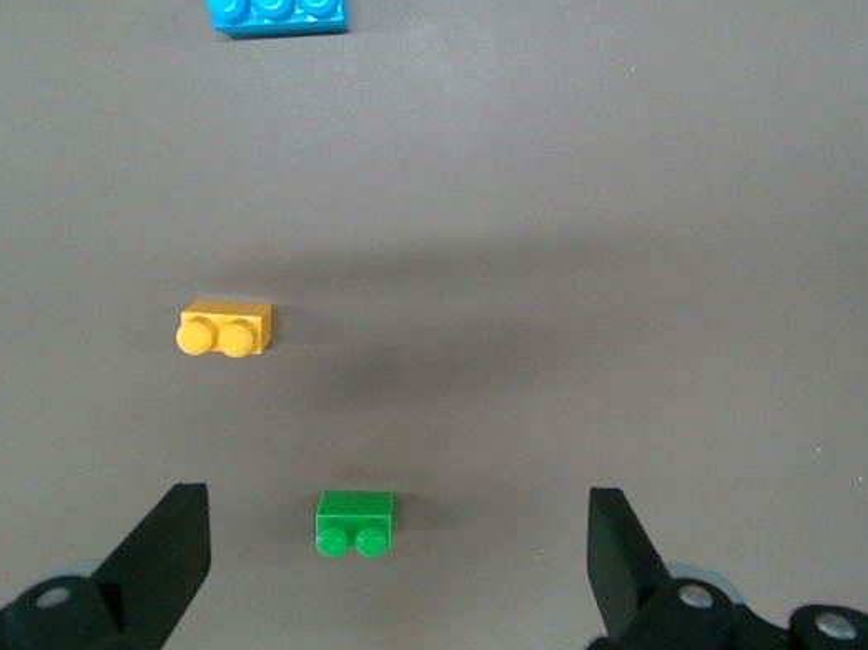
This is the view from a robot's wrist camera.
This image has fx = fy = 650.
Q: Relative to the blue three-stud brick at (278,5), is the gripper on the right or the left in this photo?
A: right
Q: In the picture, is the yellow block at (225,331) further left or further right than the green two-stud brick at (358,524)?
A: left
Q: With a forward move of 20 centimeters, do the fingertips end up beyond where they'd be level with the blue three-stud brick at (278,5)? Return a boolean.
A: false
